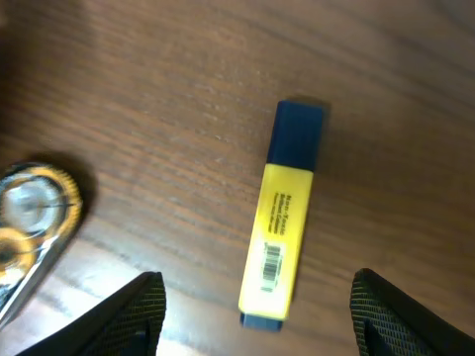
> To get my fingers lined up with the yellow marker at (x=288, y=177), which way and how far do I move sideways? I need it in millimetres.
16 millimetres right
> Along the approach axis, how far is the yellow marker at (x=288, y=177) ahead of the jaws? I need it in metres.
around 0.074 metres
